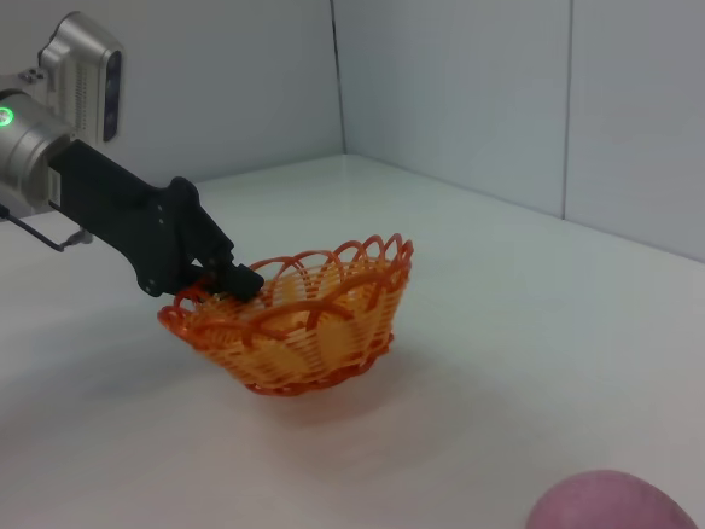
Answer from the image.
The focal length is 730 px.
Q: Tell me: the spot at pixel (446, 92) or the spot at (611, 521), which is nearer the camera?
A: the spot at (611, 521)
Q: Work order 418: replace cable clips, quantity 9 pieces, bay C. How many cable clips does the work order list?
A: 9 pieces
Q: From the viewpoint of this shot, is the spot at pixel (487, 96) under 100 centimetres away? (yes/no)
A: yes
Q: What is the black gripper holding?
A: The black gripper is holding the rim of an orange woven basket.
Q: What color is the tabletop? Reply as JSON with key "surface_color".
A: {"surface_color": "white"}
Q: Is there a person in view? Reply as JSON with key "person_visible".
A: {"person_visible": "no"}
